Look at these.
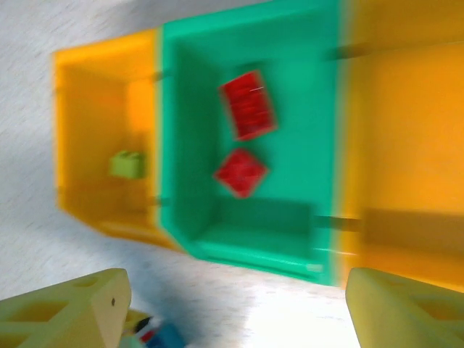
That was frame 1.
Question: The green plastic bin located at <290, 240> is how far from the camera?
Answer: around 22.6 cm

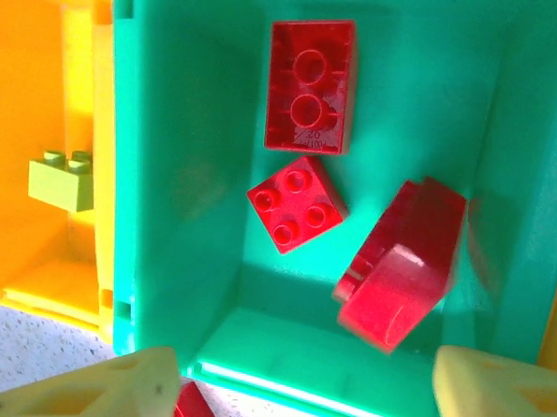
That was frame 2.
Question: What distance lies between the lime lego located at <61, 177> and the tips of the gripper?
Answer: around 15.6 cm

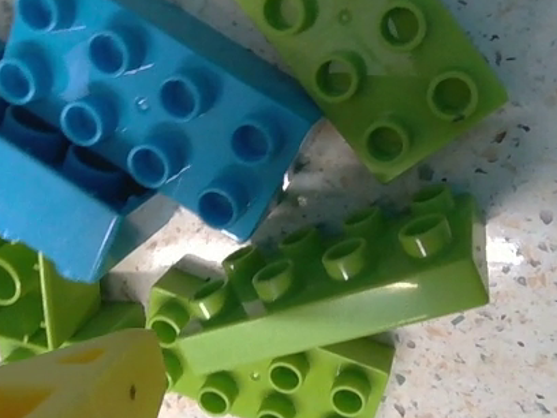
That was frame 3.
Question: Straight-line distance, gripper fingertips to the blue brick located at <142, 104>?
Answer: around 6.5 cm

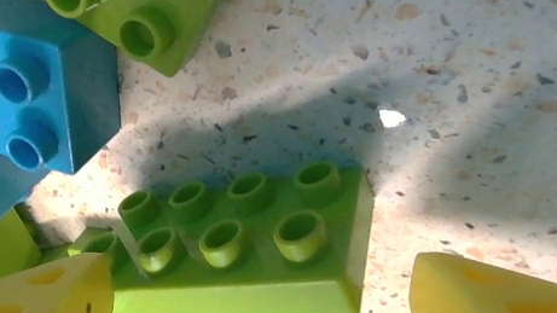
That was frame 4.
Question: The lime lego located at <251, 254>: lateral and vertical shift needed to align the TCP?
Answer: left by 0.2 cm; up by 0.4 cm

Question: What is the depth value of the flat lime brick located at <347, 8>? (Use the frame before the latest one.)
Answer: around 10.2 cm

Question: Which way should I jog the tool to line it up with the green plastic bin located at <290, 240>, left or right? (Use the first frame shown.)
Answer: right

